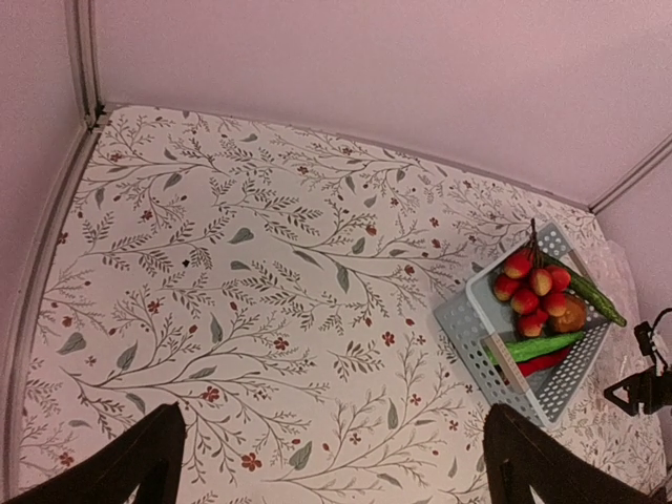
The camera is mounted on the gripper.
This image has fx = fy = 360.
Q1. Depth reading at pixel [510, 332], in meters? Return JSON.
A1. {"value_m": 0.473}

Q2. how far apart pixel [166, 236] and pixel [475, 89]
Measure in meters. Return JSON.
A2. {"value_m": 0.502}

Q3. Of pixel [166, 236] and pixel [74, 440], which has the smaller depth? Return JSON.
A3. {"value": "pixel [74, 440]"}

Q4. Would you say pixel [294, 156] lies more than 1 metre from where the camera is? Return JSON.
A4. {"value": false}

Q5. Looking at this photo, what's the depth of pixel [551, 326], in meters? Return JSON.
A5. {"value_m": 0.486}

Q6. 0.3 metres — is pixel [475, 89] closer than that to the camera? Return JSON.
A6. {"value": false}

Q7. Tell me the distance from the camera to pixel [517, 126]. Measure in meters. Return JSON.
A7. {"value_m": 0.581}

Q8. how far is it pixel [510, 332] to pixel [517, 126]
Measure in meters. Return JSON.
A8. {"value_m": 0.375}

